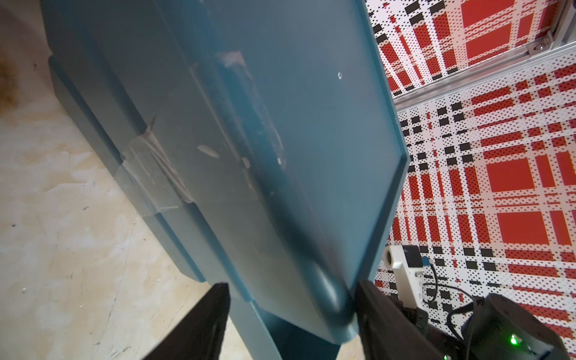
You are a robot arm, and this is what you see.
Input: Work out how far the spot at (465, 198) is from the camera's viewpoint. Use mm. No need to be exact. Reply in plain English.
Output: Roughly 540 mm.
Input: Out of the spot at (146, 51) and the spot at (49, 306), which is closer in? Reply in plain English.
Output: Pretty sure it's the spot at (146, 51).
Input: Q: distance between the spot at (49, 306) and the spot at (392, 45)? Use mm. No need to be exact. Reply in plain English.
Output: Around 658 mm, point to point.
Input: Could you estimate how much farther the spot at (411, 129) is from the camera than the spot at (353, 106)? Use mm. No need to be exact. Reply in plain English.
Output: By about 495 mm.
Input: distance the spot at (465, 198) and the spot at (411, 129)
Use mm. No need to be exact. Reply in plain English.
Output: I'd say 239 mm.
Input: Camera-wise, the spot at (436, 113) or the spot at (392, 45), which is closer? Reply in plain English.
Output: The spot at (392, 45) is closest.
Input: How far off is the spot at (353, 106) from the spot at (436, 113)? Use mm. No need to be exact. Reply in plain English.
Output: Roughly 611 mm.
